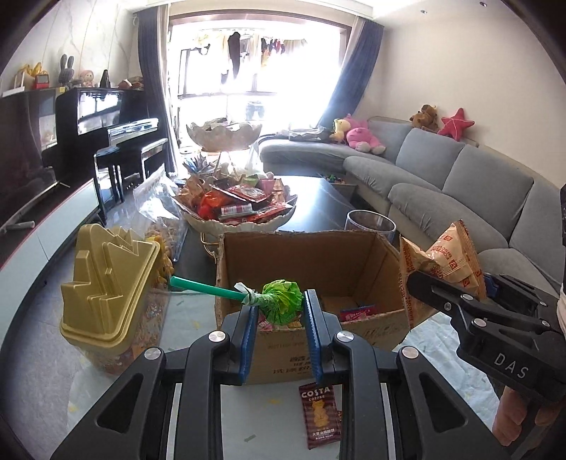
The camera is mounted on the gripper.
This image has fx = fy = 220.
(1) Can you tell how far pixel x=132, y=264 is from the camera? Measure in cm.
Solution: Approximately 24.8 centimetres
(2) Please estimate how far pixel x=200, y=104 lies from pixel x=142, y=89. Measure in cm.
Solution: Approximately 179.7 centimetres
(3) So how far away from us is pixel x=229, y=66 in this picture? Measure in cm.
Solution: Approximately 228.9 centimetres
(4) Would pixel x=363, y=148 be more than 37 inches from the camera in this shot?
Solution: Yes
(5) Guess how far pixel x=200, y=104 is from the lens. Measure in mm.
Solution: Approximately 3276 millimetres
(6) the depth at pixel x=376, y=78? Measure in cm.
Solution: Approximately 207.9 centimetres
